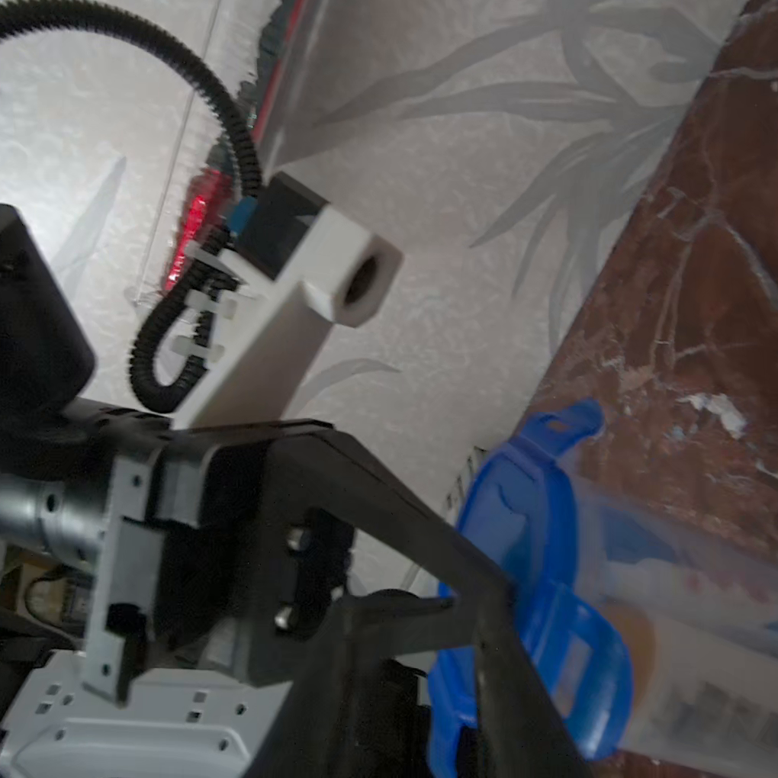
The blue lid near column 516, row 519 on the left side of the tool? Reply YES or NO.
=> NO
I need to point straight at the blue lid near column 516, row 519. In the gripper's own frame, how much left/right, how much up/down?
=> right: 33 millimetres / down: 40 millimetres
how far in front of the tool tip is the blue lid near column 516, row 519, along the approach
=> approx. 61 millimetres
